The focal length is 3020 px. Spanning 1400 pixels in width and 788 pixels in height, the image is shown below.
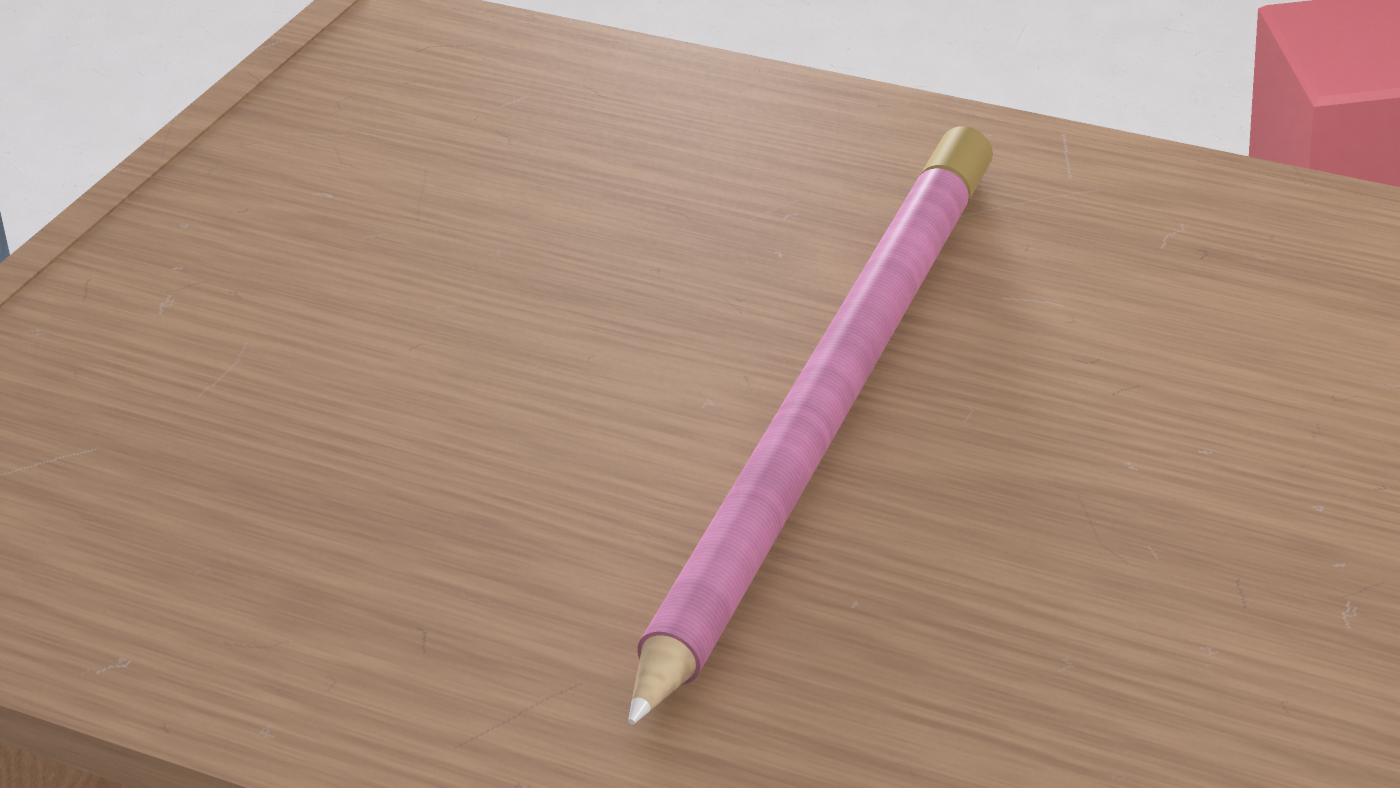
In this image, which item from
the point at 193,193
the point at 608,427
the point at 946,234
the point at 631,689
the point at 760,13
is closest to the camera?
the point at 631,689

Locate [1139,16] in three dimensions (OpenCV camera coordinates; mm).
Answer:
(484, -416, 3326)

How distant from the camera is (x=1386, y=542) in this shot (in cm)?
36.6

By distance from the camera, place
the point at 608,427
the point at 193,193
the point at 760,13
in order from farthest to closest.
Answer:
the point at 760,13 → the point at 193,193 → the point at 608,427

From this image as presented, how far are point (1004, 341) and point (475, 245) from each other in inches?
3.09

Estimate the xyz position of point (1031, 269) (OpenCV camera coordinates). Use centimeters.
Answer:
(4.6, -1.7, 41.7)

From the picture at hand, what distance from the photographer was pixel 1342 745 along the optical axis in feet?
1.107

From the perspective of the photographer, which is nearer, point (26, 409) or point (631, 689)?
point (631, 689)

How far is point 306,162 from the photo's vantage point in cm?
45.1

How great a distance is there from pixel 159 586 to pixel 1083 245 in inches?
5.42

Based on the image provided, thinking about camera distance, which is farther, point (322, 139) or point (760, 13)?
point (760, 13)

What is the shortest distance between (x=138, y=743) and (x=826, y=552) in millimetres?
86

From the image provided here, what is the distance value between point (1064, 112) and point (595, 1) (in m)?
0.580

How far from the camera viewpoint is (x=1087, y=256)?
1.376 ft

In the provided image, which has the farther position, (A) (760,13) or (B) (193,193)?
(A) (760,13)

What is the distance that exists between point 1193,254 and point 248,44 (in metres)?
3.040

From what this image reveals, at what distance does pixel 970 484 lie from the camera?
379 mm

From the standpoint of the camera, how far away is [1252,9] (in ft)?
10.908

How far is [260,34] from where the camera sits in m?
3.398

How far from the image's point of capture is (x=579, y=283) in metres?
0.421

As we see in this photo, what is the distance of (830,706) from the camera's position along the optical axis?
1.139ft

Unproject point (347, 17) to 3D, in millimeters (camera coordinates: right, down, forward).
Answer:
(-57, -61, 486)

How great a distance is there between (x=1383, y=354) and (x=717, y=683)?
106 millimetres
